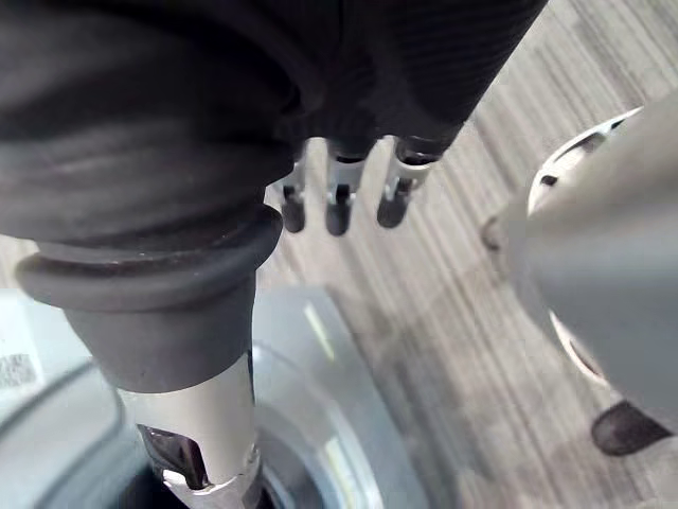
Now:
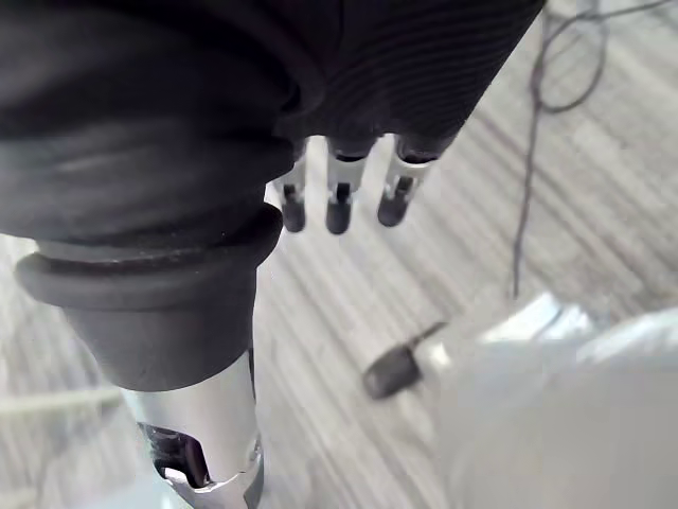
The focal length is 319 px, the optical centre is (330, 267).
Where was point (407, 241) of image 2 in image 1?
[577, 120]
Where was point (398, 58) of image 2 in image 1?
on the gripper
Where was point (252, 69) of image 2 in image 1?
on the gripper
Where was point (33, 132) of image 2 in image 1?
on the gripper
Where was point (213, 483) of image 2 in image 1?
on the gripper
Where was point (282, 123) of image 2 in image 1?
on the gripper
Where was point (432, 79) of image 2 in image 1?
on the gripper
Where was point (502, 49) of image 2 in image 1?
on the gripper
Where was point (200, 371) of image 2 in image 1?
on the gripper
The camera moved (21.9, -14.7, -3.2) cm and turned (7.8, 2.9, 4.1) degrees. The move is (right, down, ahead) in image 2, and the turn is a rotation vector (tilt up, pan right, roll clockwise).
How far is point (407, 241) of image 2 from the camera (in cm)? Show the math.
In image 1: (577, 120)
Lens distortion: small
Corrected for the turn = (577, 120) rotated by (-7.8, -2.9, -4.1) degrees = (532, 159)
Disparity in x = 532 − 407 = 125 px
Pixels from centre = 532 − 330 = 202 px
Depth = (focal length × move right − pixels from centre × move ahead) ÷ disparity = (319 × 21.9 − 202 × (-3.2)) ÷ 125 = (6986.1 − (-646.4)) ÷ 125 = 7632.5 ÷ 125 = 61.1 cm
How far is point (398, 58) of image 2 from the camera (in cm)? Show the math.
In image 1: it moves with the camera, so can't triangulate
Depth by eye ≈ 6.7 cm
